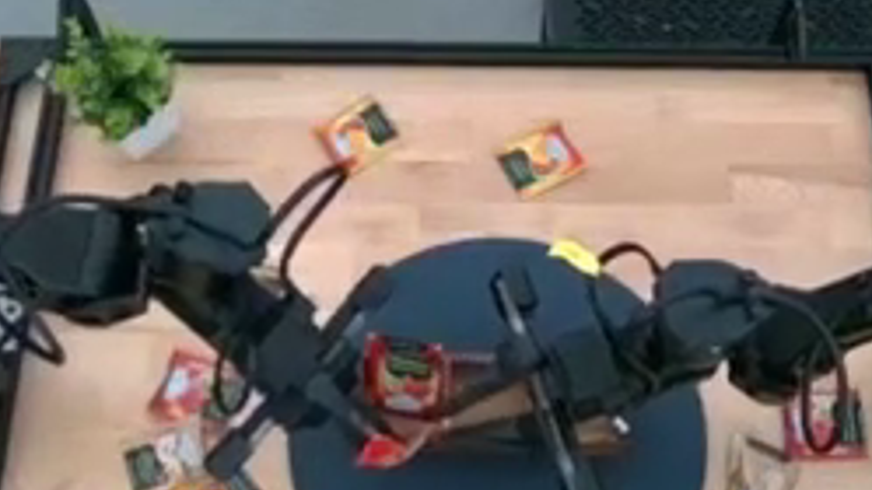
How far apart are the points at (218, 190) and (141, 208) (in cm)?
8.4
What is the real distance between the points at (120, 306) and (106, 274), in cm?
2.5
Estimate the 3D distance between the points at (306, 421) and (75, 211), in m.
0.209
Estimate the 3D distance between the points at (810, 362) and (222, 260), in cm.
40.2
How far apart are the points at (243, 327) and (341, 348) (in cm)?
6.8
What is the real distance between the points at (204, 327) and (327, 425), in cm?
10.6
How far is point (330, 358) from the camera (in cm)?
76.7
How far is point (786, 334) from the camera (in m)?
0.770
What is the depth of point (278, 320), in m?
0.700
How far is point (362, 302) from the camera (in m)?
0.754
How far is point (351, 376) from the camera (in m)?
0.756
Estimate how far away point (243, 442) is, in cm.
73.4
